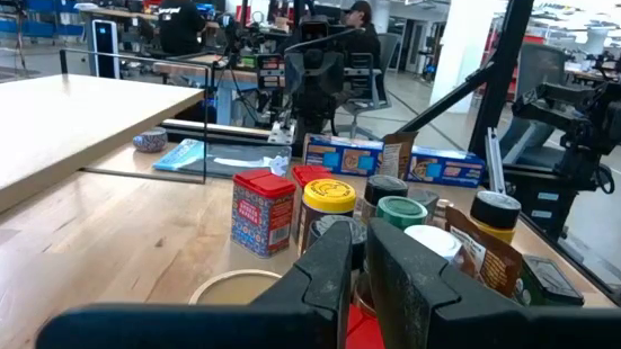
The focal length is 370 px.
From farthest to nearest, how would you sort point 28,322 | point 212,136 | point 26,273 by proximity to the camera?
point 212,136 → point 26,273 → point 28,322

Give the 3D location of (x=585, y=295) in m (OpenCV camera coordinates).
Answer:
(0.319, 0.141, 0.408)

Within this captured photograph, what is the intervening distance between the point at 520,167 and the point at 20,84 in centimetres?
88.3

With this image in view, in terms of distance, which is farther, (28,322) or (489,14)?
(489,14)

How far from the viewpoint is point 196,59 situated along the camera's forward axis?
8.122 ft

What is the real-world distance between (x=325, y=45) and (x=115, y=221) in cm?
38.7

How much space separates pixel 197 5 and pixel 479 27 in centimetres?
228.3

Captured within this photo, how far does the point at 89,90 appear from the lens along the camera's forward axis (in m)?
0.442

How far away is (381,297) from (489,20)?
3.404 metres

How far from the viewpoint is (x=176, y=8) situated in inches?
107.62

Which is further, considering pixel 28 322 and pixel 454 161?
pixel 454 161

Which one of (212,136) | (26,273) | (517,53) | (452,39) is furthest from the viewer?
(452,39)

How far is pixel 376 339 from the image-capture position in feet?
0.691

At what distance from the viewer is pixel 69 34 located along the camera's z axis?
3.762 metres

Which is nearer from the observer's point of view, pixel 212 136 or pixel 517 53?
pixel 517 53

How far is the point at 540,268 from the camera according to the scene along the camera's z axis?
0.297 meters

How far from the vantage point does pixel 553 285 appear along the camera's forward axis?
0.278 m

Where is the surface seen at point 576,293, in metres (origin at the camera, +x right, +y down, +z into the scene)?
(0.207, 0.093, 0.273)

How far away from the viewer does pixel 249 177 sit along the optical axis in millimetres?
416

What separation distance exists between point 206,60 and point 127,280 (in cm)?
228.7

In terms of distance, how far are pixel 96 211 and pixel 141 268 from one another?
14.9 centimetres

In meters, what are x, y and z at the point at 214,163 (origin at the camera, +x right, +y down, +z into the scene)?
(-0.169, -0.019, 0.653)

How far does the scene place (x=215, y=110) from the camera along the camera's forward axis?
96.98 inches
